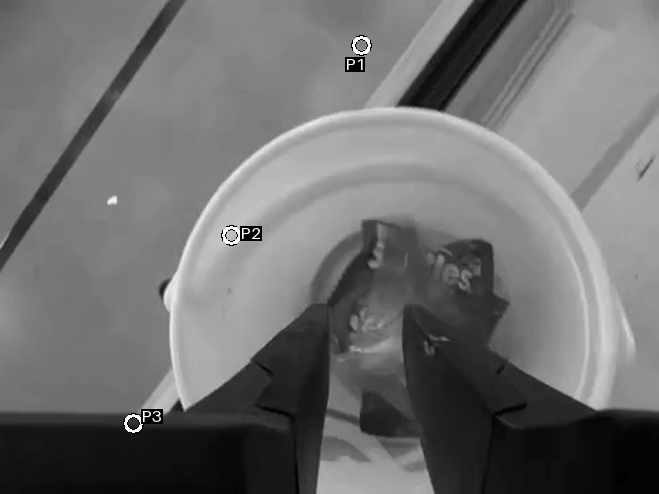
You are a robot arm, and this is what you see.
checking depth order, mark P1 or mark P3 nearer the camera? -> Mark P3, by the look of it.
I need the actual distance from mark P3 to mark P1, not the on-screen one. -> 1397 millimetres or so.
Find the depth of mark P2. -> I'd estimate 175 millimetres.
